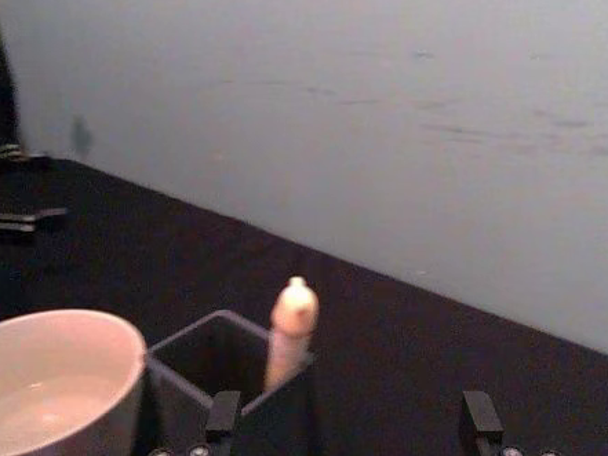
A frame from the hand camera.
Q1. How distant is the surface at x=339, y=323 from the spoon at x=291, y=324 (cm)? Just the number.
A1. 26.6

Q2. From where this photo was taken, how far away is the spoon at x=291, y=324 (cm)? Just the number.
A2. 21.9

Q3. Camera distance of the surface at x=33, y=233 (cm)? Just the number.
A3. 41.8

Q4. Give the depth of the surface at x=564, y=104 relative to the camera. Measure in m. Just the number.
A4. 0.394

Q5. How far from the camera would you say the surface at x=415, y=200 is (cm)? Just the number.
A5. 51.0

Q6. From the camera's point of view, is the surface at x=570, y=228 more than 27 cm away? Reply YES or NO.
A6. YES

